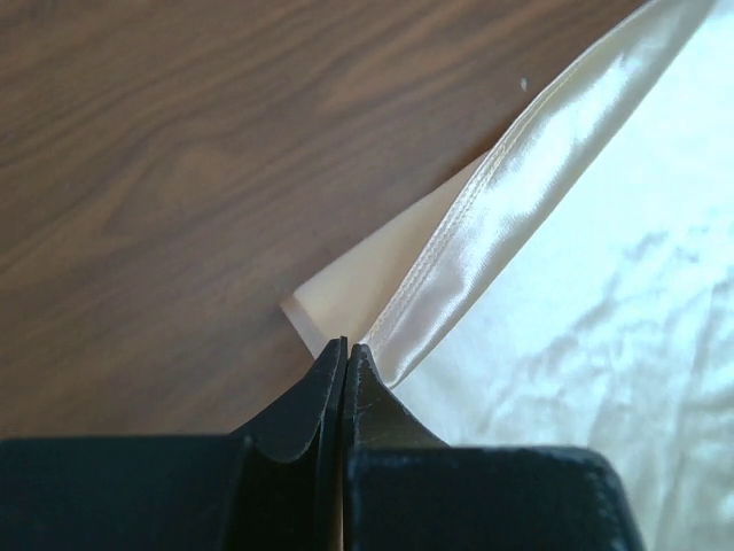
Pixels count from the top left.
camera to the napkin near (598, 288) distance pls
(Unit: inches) Roughly 10.5 inches
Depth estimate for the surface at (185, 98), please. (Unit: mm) Roughly 245 millimeters
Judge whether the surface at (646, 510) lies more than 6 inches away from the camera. Yes
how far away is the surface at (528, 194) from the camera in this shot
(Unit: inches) Roughly 10.2 inches
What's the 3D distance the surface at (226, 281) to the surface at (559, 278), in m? Roughly 0.192 meters
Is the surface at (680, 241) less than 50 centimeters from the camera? Yes
